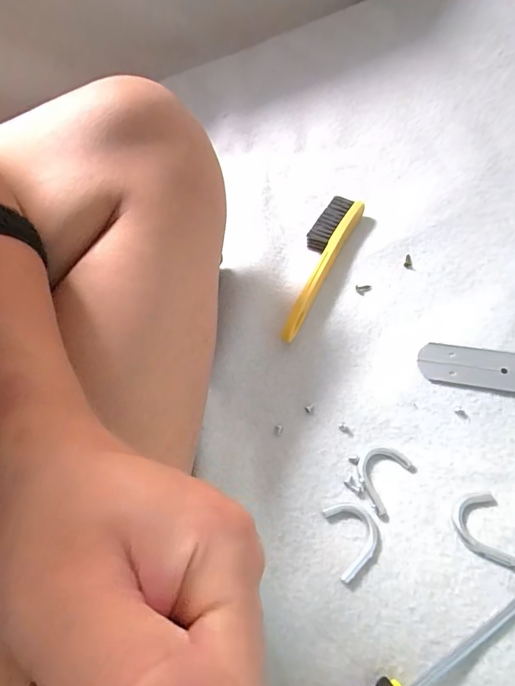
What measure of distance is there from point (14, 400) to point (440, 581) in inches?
10.06

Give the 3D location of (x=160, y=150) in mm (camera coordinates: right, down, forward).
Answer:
(-61, -122, 249)

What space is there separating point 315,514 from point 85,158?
268mm

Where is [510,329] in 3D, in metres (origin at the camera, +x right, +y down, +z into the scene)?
(0.211, -0.011, 0.331)

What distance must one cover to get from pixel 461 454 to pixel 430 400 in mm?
43

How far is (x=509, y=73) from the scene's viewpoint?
0.522 m

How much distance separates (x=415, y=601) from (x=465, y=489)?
0.260 ft

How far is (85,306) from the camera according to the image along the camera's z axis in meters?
0.219

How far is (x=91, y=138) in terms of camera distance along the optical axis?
0.236 m

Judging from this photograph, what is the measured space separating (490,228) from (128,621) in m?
0.440

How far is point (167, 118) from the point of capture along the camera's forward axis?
0.251 m

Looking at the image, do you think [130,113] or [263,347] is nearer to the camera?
[130,113]

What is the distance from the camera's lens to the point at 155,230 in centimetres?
23.9

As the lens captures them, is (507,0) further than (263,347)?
Yes

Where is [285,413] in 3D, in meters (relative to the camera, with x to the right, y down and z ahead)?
(0.021, 0.054, 0.302)

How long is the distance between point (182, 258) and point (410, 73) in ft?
1.704

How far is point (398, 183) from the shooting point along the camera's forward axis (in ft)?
1.433

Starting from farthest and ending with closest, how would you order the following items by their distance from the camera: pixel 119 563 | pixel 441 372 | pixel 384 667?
pixel 441 372 > pixel 384 667 > pixel 119 563

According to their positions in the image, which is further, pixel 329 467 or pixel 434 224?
pixel 434 224

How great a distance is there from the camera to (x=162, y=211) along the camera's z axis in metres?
0.243

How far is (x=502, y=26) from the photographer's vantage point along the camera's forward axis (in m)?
0.561

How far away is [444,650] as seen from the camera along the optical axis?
224 millimetres

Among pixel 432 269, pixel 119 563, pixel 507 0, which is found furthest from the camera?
pixel 507 0
